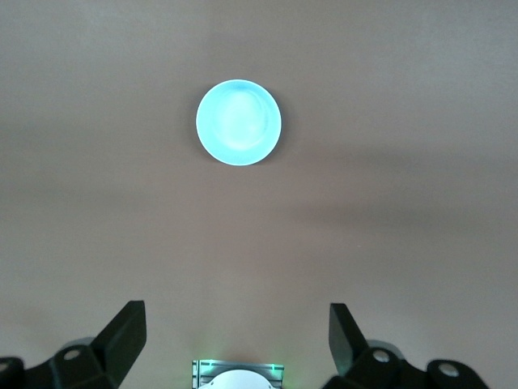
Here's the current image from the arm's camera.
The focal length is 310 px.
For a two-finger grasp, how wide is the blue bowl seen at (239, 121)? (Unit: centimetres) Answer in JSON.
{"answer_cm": 12}
